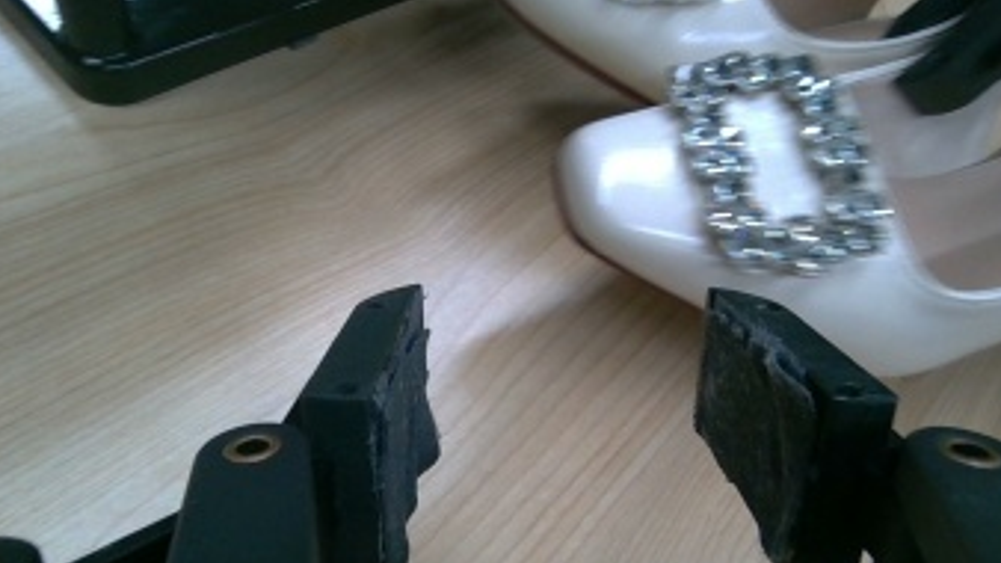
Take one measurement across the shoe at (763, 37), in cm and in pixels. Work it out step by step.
True span ≈ 10.9 cm
Edges: (543, 37), (934, 37)
Span in pixels = 934 - 543 = 391 px
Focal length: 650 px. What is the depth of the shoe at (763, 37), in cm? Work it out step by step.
Distance from the camera = focal length × true span / span in pixels = 650 × 10.9 / 391 = 18.1 cm
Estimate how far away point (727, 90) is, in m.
0.156
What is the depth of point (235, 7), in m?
0.198
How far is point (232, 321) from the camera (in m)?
0.164
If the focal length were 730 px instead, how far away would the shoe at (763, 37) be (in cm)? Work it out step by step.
Distance from the camera = focal length × true span / span in pixels = 730 × 10.9 / 391 = 20.4 cm
